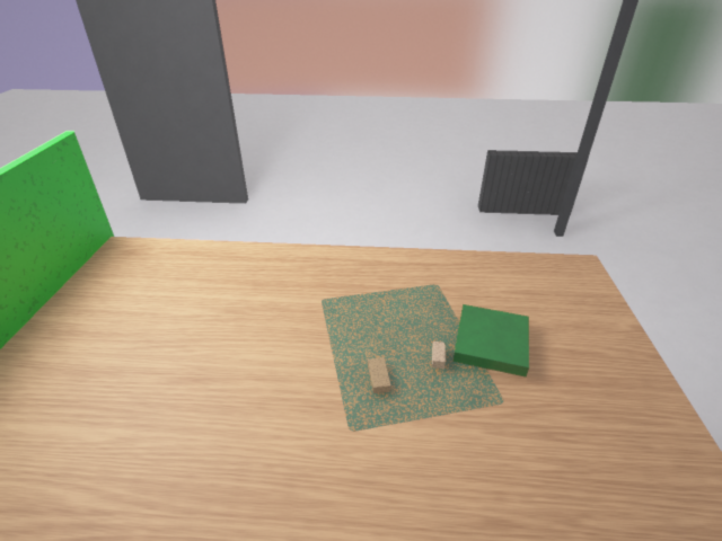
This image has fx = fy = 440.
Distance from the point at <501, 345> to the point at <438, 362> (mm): 131
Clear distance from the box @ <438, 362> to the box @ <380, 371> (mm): 89
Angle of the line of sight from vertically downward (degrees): 54
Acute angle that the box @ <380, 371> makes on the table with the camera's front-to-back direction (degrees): 8
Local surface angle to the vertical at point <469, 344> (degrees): 90
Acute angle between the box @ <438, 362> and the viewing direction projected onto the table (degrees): 8
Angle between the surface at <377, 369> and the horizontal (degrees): 1
